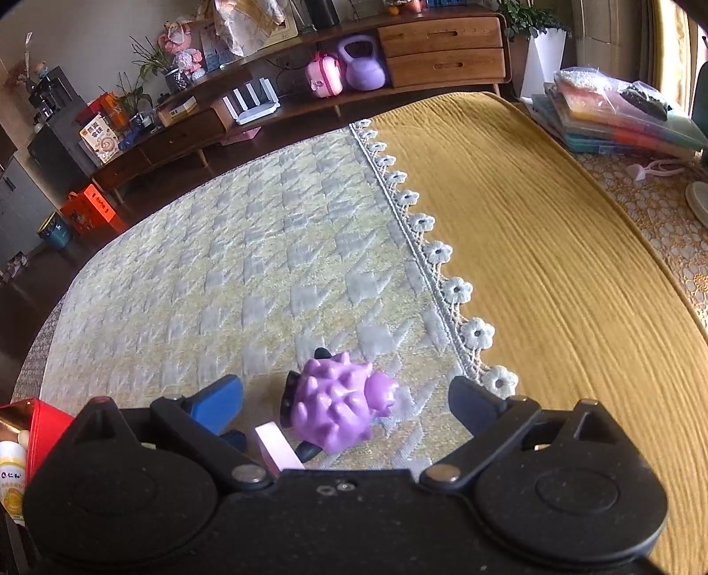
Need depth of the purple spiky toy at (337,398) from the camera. ~14.8 cm
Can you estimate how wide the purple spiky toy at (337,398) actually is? ~4.1 cm
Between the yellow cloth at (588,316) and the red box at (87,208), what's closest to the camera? the yellow cloth
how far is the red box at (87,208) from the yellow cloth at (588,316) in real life ~254.8 cm
